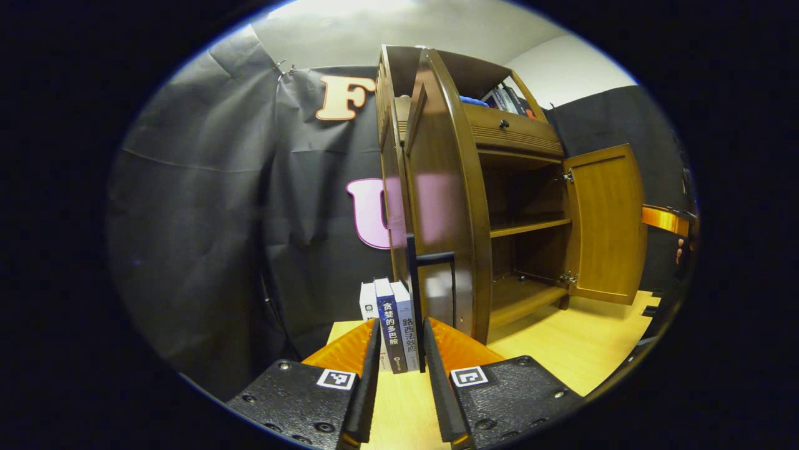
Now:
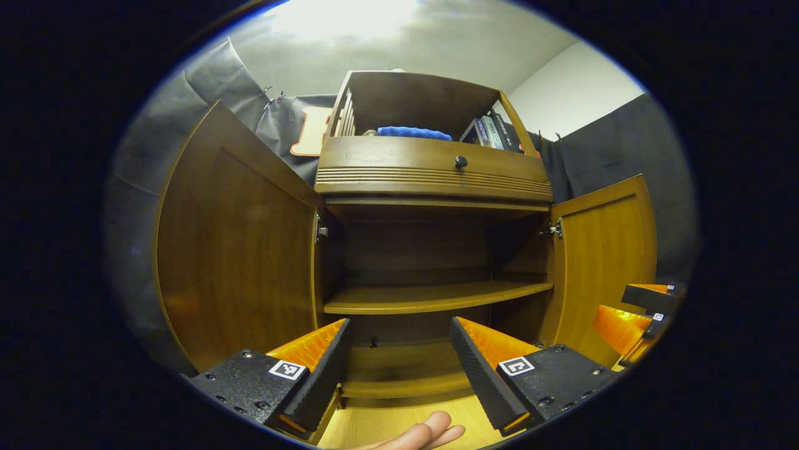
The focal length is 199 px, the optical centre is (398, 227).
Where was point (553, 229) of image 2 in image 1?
[566, 176]
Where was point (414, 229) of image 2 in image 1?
hidden
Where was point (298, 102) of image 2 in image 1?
[314, 73]
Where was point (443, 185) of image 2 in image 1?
[494, 139]
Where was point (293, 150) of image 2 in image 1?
[319, 115]
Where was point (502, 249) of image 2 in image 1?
[521, 196]
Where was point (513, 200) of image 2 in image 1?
[537, 153]
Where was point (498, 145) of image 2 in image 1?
[514, 112]
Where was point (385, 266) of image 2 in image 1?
hidden
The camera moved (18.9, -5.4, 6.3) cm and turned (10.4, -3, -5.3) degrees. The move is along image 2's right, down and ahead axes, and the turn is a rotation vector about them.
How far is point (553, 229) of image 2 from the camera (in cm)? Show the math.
In image 1: (566, 176)
Lens distortion: too large to triangulate
Depth by eye ≈ 37.1 cm
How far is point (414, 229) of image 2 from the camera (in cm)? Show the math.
In image 1: hidden, so can't triangulate
Depth by eye ≈ 67.6 cm
